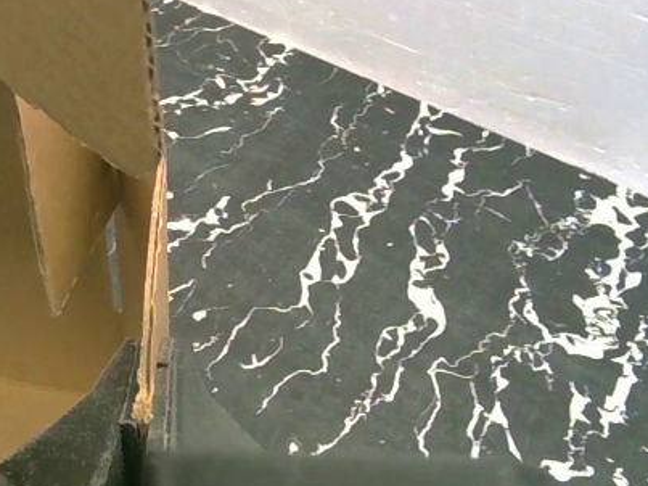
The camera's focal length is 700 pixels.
In this photo, does the spot at pixel [481, 293] lie less than 20 inches from the point the shot was taken from? Answer: yes
Let me know the depth of the spot at pixel [324, 152]. Give it in inches. Answer: 18.2
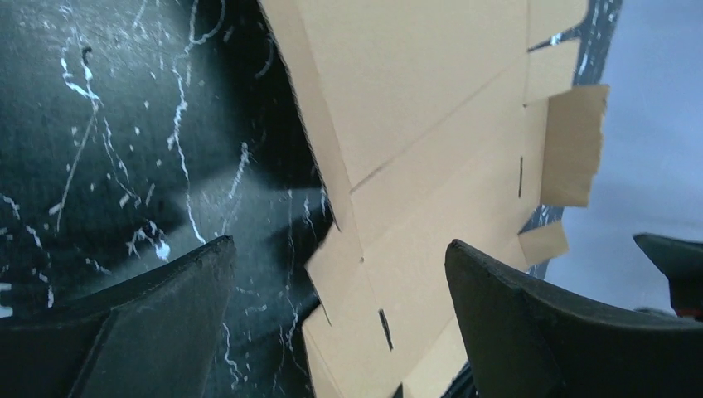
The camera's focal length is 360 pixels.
In this photo, does the spot at pixel [271, 33] lie less than 15 inches from the point the shot was taken from? Answer: yes
Let me know the depth of the spot at pixel [181, 356]. Give it in inches. Answer: 3.9
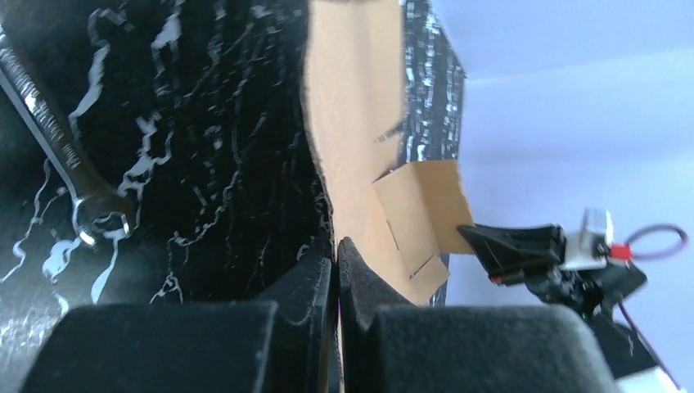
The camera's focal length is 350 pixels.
In this photo, does the spot at pixel [439, 197] lie less than 30 inches from the point the shot was taken from? Answer: yes
Let me know the depth of the spot at pixel [386, 297]. Give it in inches. Answer: 3.2
